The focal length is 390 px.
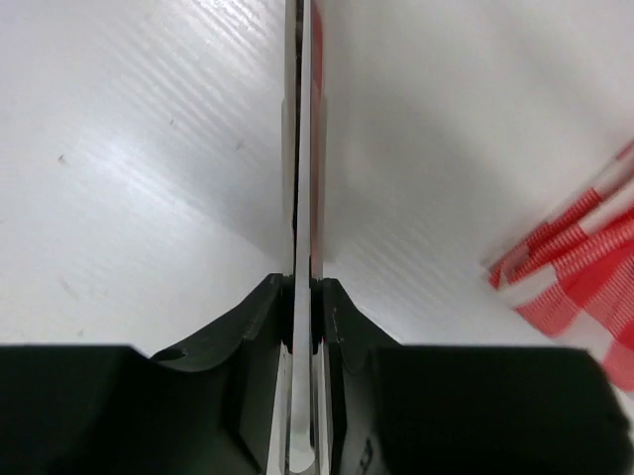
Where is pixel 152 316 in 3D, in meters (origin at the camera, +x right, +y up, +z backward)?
(-0.074, -0.033, -0.173)

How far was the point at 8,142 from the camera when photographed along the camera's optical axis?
0.138 m

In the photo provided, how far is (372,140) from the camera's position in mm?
140

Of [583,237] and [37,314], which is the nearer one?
[583,237]

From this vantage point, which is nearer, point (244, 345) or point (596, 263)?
point (244, 345)

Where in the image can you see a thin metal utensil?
(302, 148)

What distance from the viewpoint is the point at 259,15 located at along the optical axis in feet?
0.402

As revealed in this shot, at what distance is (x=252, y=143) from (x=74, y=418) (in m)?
0.120

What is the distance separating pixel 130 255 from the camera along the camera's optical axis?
159 mm

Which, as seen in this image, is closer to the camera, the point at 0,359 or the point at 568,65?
the point at 0,359

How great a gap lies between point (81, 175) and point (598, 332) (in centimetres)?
22.1

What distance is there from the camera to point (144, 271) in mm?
163

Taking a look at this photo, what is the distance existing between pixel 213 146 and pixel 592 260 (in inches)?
5.92

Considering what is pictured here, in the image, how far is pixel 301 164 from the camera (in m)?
0.143

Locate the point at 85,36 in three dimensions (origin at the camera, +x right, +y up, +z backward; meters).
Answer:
(-0.075, 0.066, -0.124)

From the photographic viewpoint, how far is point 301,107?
0.438 feet

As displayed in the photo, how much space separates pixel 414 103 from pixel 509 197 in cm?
5.4

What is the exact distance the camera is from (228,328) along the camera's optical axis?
9.2cm
